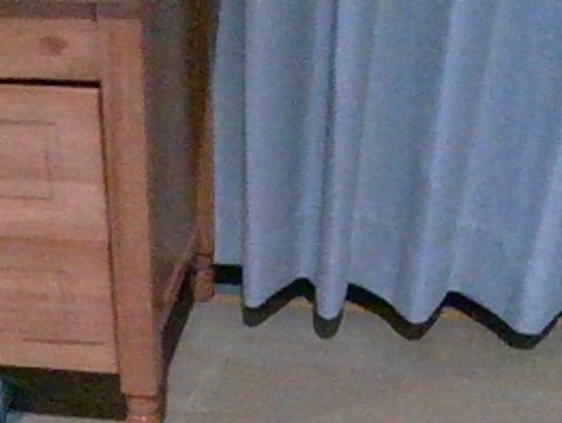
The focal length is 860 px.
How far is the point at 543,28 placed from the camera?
0.968 meters

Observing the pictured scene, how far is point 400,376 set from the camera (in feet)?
3.530

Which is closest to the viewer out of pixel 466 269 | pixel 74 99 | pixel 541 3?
pixel 74 99

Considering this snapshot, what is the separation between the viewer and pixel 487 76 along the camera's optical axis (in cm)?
98.8

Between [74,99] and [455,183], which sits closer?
[74,99]

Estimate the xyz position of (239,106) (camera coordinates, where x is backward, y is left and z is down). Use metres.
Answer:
(-1.052, 0.051, -0.122)

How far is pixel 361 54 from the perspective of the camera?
0.962 m

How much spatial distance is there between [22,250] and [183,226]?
0.229 meters

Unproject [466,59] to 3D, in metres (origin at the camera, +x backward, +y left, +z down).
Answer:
(-0.960, -0.198, -0.160)

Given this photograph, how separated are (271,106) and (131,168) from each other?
298mm

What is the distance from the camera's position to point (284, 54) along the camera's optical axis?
995 millimetres

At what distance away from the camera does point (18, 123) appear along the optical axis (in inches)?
29.44

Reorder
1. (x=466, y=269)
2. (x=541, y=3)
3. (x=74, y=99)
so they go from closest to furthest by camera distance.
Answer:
(x=74, y=99), (x=541, y=3), (x=466, y=269)

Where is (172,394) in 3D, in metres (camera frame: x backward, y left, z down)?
(-1.034, 0.134, 0.225)

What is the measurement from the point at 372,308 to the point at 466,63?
15.77 inches

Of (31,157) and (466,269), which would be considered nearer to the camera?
(31,157)

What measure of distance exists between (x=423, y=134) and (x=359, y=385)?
31.2 centimetres

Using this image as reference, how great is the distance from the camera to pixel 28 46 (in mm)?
721

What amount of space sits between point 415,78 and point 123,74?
0.394 metres

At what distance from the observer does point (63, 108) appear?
739 mm

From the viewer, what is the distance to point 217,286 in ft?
4.100

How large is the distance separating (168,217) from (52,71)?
20.6 centimetres
